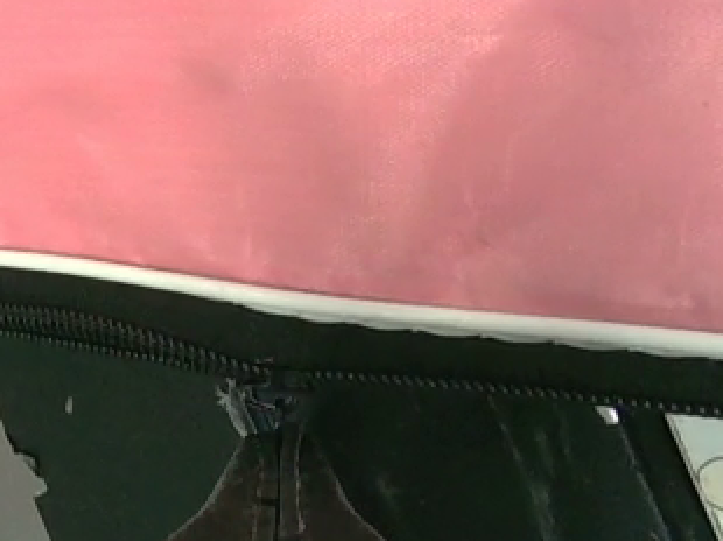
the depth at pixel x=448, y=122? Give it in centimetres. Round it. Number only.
12
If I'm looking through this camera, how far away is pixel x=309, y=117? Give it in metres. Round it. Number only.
0.13
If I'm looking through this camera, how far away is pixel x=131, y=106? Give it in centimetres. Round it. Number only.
14
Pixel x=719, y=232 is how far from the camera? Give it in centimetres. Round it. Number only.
12
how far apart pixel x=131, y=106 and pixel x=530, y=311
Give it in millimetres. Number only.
65
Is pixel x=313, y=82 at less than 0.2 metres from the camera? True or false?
True.
